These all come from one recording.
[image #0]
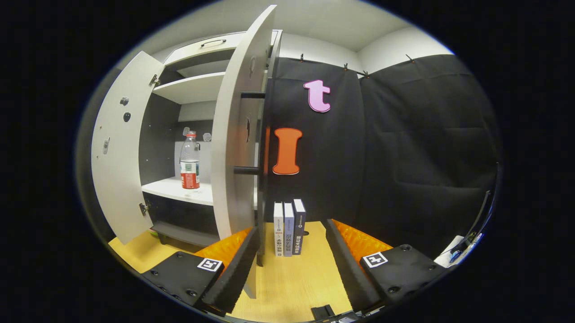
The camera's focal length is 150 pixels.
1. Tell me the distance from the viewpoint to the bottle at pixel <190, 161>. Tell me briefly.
About 0.301 metres from the camera.
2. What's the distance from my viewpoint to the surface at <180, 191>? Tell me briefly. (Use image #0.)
Close to 0.358 metres.
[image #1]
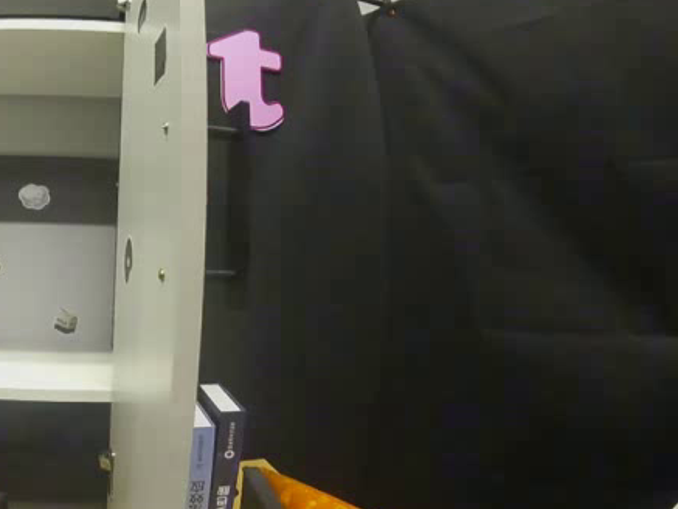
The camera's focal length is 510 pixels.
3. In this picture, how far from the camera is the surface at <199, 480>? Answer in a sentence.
It's roughly 0.572 metres from the lens.
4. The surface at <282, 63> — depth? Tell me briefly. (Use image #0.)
Depth: 0.777 metres.
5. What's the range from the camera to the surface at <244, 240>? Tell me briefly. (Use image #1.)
Roughly 1.010 metres from the viewpoint.
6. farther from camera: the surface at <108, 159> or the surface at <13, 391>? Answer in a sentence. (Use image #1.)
The surface at <108, 159> lies farther out.
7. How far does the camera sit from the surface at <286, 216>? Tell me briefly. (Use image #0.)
About 0.466 metres.
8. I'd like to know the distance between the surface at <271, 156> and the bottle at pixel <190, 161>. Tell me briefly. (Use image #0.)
Just about 0.534 metres.
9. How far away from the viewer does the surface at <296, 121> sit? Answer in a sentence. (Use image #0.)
The surface at <296, 121> sits about 0.826 metres away.
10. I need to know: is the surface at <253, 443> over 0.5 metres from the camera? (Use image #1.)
Yes.
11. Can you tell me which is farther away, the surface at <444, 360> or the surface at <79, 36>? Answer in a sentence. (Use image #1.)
The surface at <444, 360> is farther.
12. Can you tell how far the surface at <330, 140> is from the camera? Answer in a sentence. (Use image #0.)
It's about 0.856 metres away.
